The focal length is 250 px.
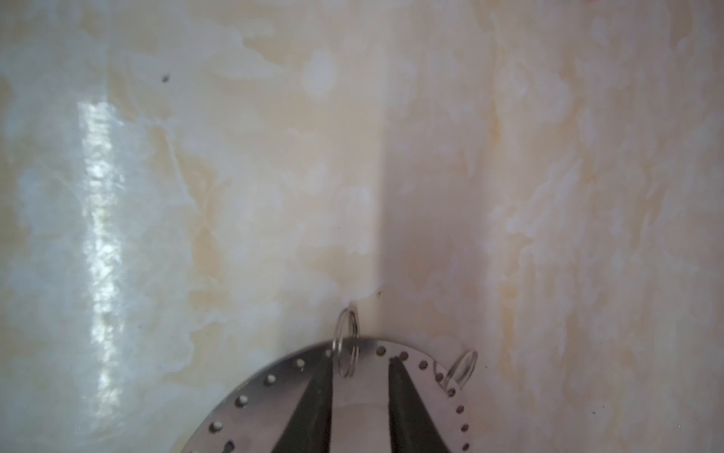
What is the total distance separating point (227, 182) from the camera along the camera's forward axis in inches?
3.46

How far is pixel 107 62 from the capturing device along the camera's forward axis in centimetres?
7.6

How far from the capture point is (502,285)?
0.433ft

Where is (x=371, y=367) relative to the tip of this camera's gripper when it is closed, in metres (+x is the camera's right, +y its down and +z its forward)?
(0.006, 0.007, 0.016)

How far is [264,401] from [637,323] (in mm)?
241

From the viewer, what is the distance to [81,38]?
0.07m

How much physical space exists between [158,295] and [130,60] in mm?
69

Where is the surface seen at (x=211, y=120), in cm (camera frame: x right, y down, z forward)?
(-5.0, -3.4, 8.5)

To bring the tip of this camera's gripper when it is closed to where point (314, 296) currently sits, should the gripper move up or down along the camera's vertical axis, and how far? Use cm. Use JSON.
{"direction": "up", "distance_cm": 2.5}

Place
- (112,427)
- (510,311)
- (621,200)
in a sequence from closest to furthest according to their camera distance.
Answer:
(112,427)
(510,311)
(621,200)

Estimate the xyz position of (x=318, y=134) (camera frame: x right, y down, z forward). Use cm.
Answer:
(-1.6, -3.3, 9.7)

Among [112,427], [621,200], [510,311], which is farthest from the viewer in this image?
[621,200]

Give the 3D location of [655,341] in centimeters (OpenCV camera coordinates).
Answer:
(21.4, 7.7, 18.3)

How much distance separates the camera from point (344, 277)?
0.10m

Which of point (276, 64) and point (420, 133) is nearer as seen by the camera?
point (276, 64)

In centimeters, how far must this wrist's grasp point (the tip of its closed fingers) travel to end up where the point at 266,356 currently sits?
3.5

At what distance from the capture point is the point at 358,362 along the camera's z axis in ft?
0.36

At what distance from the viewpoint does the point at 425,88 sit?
11.0 cm

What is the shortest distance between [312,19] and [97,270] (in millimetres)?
106

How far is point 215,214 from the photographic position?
8.8 centimetres

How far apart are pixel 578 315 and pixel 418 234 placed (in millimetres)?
122

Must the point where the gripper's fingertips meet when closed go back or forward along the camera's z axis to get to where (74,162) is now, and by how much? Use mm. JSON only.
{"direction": "back", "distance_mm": 20}

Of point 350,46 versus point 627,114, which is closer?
point 350,46

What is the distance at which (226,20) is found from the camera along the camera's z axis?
0.08m

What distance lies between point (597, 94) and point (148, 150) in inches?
8.58

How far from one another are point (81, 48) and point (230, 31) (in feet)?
0.14

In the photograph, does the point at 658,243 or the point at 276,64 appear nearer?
the point at 276,64
